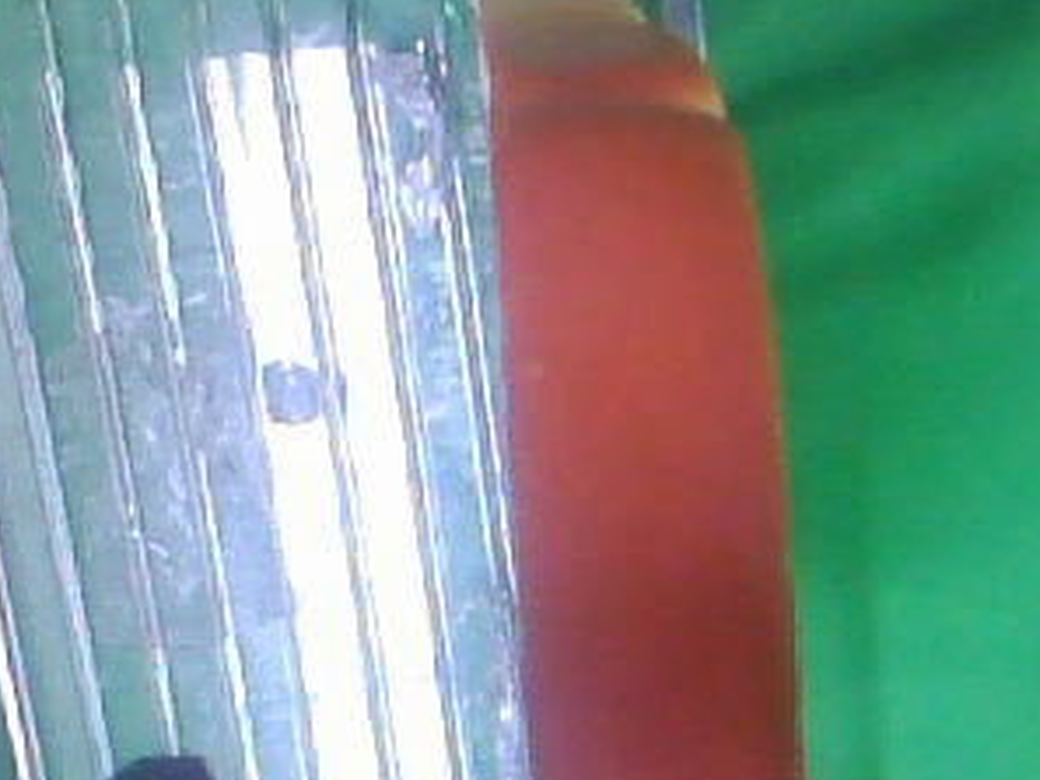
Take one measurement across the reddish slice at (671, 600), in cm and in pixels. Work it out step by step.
Real size ≈ 1.9 cm
Endpoints: (524, 610), (790, 593)
Apparent size = √((790 - 524)² + (610 - 593)²) = 267 px
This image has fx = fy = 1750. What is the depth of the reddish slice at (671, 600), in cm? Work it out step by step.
Distance = focal length · real size / apparent size = 1750 · 1.9 / 267 = 12.5 cm
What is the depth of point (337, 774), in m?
0.274
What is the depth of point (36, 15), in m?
0.249
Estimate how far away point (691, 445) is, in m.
0.124
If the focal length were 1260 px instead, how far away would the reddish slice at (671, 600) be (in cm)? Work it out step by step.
Distance = focal length · real size / apparent size = 1260 · 1.9 / 267 = 9.0 cm
